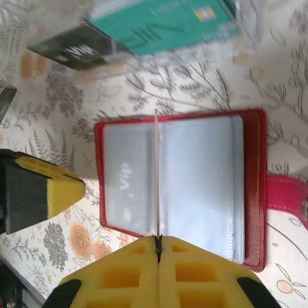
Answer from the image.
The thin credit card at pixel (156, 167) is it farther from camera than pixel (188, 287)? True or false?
true
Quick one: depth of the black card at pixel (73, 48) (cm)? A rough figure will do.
22 centimeters
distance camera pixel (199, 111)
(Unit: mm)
183 millimeters
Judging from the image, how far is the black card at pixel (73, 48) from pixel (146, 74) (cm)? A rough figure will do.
7 centimeters
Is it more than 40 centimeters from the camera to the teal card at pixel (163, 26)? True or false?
false
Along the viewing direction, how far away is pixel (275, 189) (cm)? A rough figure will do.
15 centimeters
